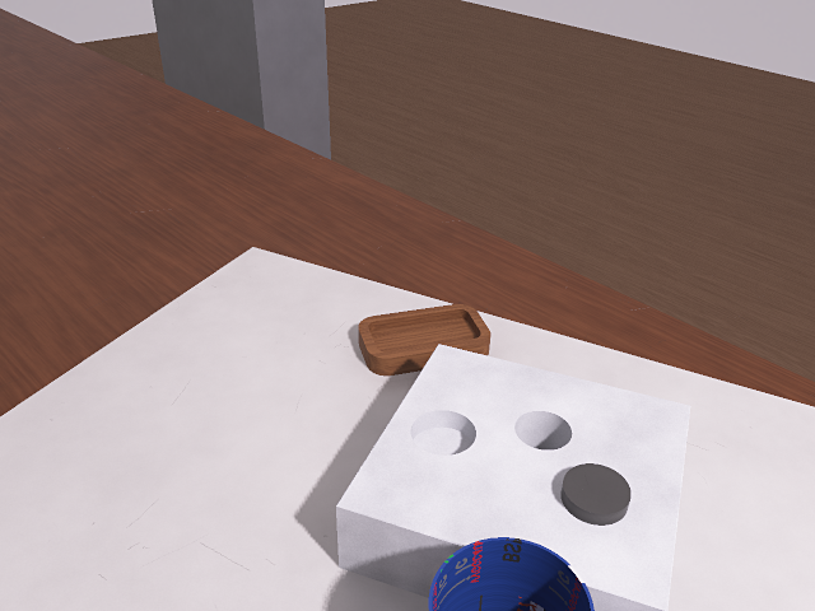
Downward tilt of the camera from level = 33 deg
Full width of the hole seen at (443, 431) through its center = 4 centimetres
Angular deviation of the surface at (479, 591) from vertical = 3 deg
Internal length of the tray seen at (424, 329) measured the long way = 8 centimetres
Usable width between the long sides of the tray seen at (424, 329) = 4 centimetres
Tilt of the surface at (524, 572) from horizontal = 87 deg
